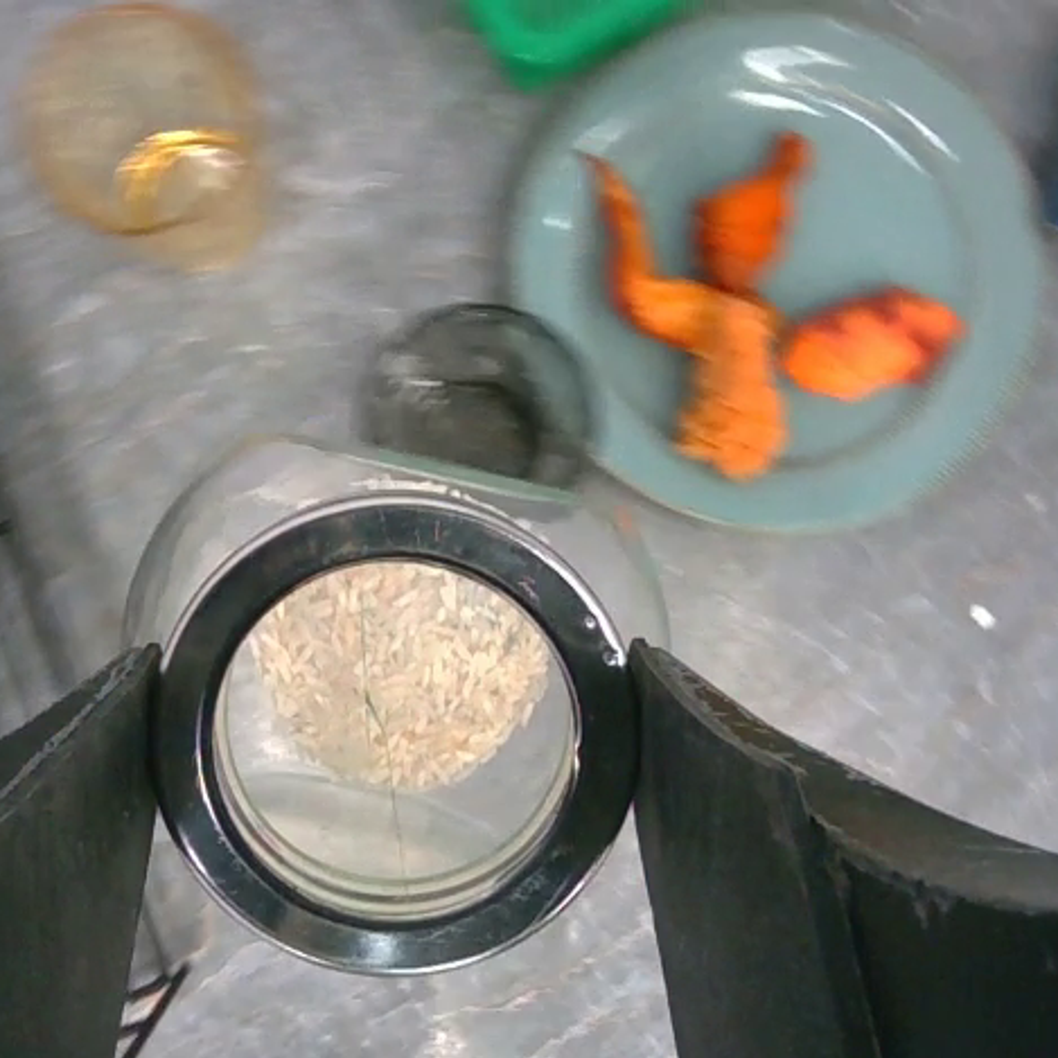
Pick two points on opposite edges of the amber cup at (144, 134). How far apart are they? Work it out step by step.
True span ~ 9.0 cm
Endpoints: (23, 140), (262, 129)
Span in pixels = sqrt((262 - 23)**2 + (140 - 129)**2) = 239 px
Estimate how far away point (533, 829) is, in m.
0.139
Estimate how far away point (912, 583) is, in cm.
42.3
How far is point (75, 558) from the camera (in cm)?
43.7
